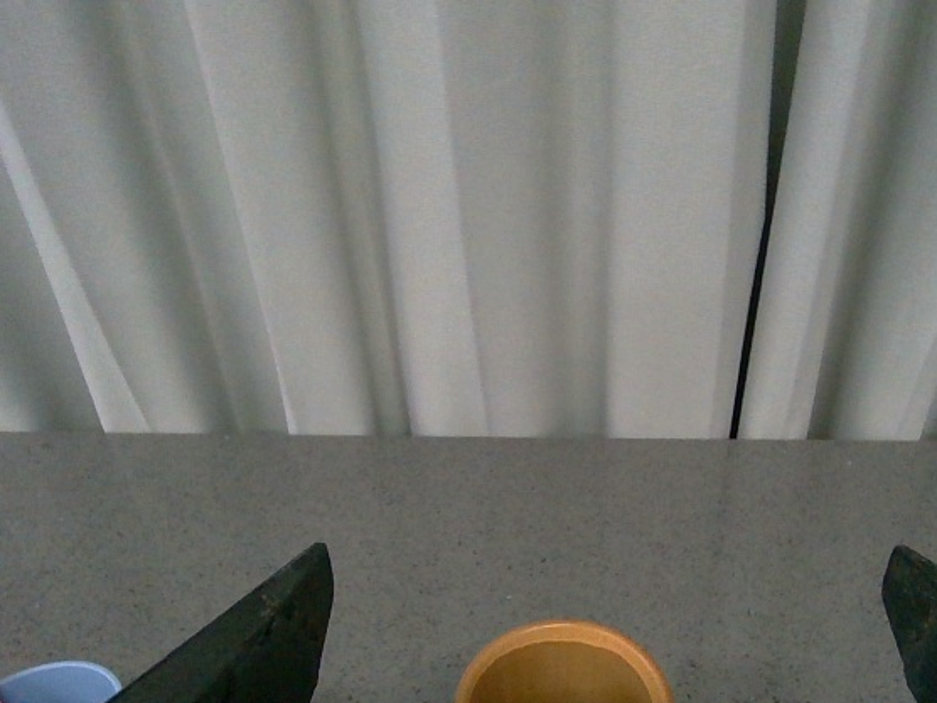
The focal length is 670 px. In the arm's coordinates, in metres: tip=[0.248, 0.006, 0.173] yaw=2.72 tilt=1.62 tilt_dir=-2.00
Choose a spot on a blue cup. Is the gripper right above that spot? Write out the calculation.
Blue cup: pixel (51, 698)
Spot straight below the gripper: below the picture
Offset right in the picture ≈ -0.232 m
Offset up in the picture ≈ 0.128 m
Picture right, in the arm's axes = (cos(yaw), sin(yaw)) = (cos(2.72), sin(2.72)) = (-0.912, 0.409)
Picture up, in the arm's axes = (-sin(yaw), cos(yaw)) = (-0.409, -0.912)
Move = offset right × picture right + offset up × picture up = -0.232 × (-0.912, 0.409) + 0.128 × (-0.409, -0.912) = (0.159, -0.212) m
New position = tip + move = (0.248, 0.006) + (0.159, -0.212) = (0.407, -0.206) m
Length of the move = √(0.159² + (-0.212)²) = 0.265 m
Lined up (within 0.02 m)? 0.265 ≥ 0.02, so no
